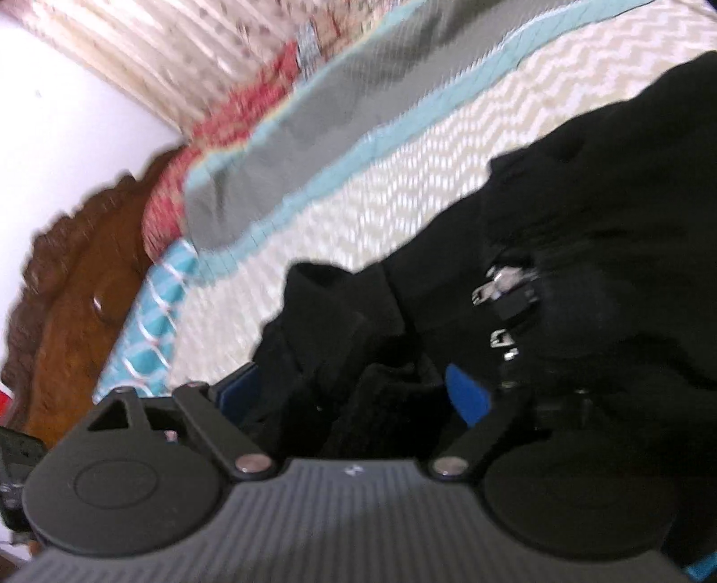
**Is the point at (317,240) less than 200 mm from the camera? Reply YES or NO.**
NO

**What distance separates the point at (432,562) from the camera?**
34 mm

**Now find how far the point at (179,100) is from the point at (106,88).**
466 mm

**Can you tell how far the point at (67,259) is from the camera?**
877 mm

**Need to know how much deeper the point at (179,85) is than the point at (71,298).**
382 mm

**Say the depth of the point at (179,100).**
1276 mm

